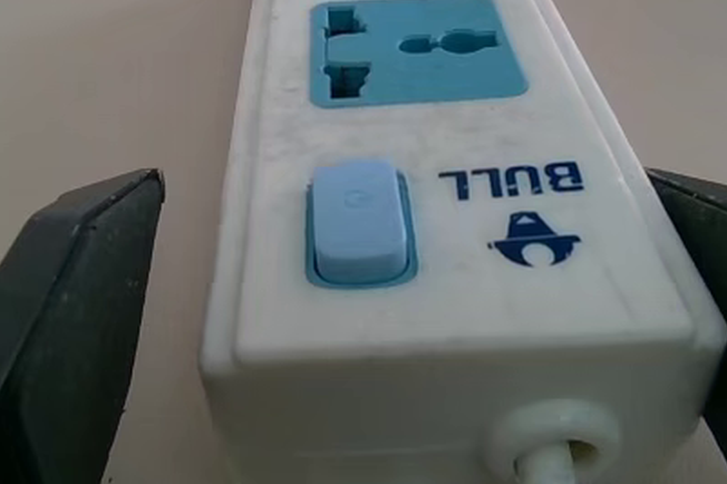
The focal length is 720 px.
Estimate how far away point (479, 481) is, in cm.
8.8
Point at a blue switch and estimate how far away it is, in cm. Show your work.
Position in the image: (358, 200)
Edge pixels: (309, 222), (410, 222)
Apparent size = 410 − 309 = 101 px
Real size ≈ 1.2 cm
Distance = focal length × real size ÷ apparent size = 720 × 1.2 ÷ 101 = 8.6 cm
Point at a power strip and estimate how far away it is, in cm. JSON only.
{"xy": [459, 287], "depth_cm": 7.7}
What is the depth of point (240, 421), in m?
0.08
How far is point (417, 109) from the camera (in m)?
0.10
